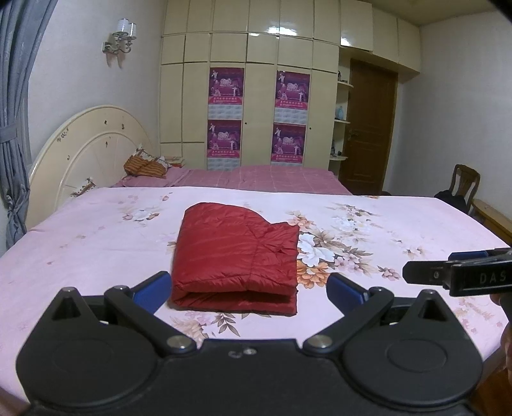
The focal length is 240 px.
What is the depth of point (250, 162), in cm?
271.3
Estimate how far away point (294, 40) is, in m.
2.07
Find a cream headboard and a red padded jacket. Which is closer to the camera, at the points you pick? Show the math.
Cream headboard: at (93, 145), depth ≈ 124.1 cm
Red padded jacket: at (235, 262), depth ≈ 36.1 cm
Comparison: 36.1 < 124.1
Closer to the camera: red padded jacket
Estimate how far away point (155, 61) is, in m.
1.98
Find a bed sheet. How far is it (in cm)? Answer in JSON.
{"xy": [109, 237], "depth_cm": 52.5}
